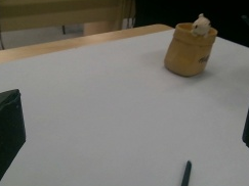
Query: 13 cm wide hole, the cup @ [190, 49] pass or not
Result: Yes
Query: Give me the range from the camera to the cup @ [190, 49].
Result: Roughly 37.4 cm
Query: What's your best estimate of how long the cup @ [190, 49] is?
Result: Roughly 10.4 cm
